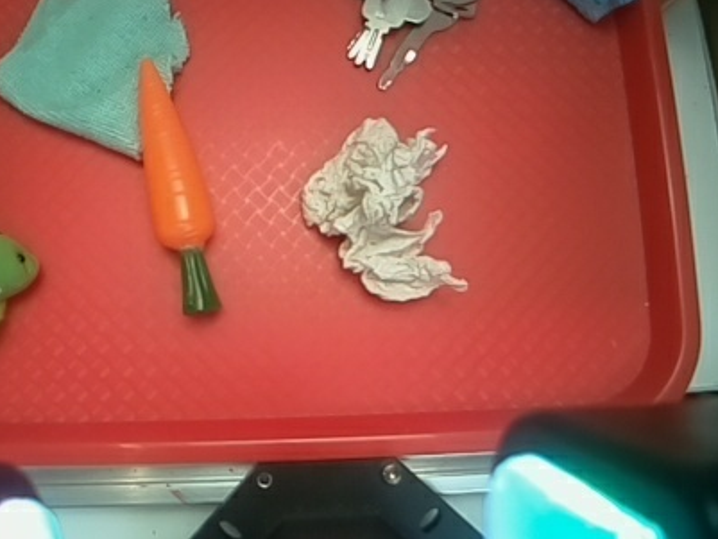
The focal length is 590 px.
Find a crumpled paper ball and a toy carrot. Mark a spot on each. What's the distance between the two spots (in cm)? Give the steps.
Crumpled paper ball: at (382, 206), depth ≈ 25.8 cm
Toy carrot: at (174, 179), depth ≈ 27.2 cm
Gap across the image ≈ 9.4 cm
Depth gap = 27.2 - 25.8 = 1.4 cm
Straight-line distance = √(gap across the image² + depth gap²) = √(9.4² + 1.4²) = 9.5 cm
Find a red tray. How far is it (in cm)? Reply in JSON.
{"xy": [273, 410], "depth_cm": 28.5}
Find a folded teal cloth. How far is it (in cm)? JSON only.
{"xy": [90, 52], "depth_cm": 28.7}
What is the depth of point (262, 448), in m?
0.268
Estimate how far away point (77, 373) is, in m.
0.284
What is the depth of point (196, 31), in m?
0.300
